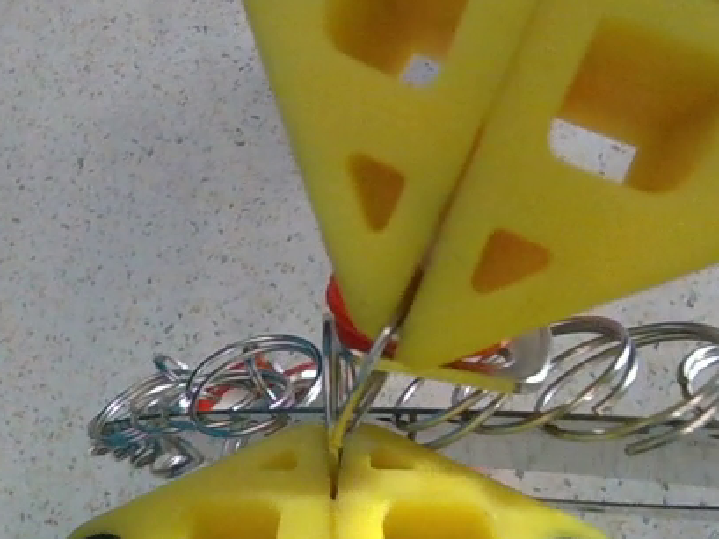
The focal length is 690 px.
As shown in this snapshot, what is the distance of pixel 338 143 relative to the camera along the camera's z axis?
0.175ft

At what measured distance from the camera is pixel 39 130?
383mm

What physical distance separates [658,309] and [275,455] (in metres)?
0.21

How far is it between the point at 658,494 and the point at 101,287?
0.829 feet

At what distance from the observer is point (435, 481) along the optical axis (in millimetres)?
77

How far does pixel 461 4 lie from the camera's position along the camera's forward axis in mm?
53

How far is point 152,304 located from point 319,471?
0.26 m

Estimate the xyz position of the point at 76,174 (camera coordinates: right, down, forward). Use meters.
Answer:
(-0.154, -0.052, 0.363)

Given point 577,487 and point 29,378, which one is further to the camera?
point 29,378

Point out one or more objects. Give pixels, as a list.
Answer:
- keys (677, 434)
- keyring (642, 364)

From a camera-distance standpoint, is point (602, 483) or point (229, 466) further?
point (602, 483)

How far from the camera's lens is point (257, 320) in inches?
11.85

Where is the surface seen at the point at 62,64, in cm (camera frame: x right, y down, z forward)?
(-18.1, -12.5, 39.9)

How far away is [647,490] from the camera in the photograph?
0.782 ft

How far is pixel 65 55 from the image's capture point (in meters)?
0.40

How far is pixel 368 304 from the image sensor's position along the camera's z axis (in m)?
0.06

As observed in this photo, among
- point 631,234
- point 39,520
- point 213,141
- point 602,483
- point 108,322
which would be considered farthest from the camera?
point 213,141
